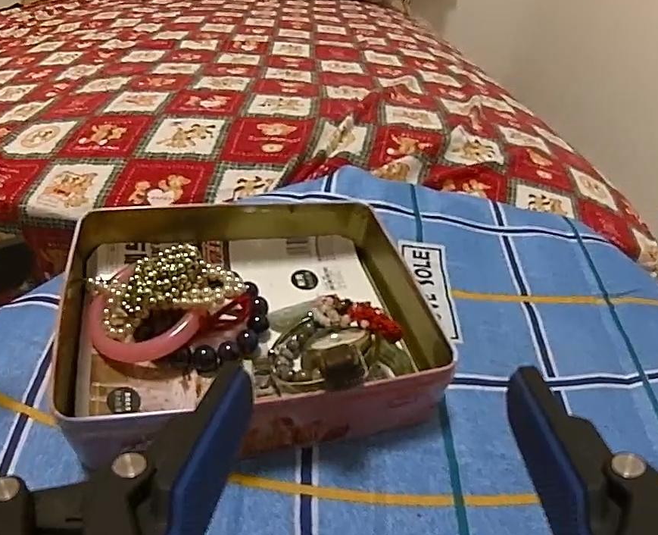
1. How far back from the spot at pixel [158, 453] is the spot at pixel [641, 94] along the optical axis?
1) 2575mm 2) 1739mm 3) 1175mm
3) 1175mm
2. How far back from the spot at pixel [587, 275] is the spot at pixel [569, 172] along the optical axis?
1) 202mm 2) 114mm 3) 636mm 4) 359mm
1) 202mm
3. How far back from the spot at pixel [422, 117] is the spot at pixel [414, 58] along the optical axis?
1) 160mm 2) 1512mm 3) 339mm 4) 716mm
3) 339mm
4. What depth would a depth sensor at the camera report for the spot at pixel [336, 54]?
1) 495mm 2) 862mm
2) 862mm
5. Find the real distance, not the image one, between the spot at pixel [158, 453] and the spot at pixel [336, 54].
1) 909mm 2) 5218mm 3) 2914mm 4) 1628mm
1) 909mm
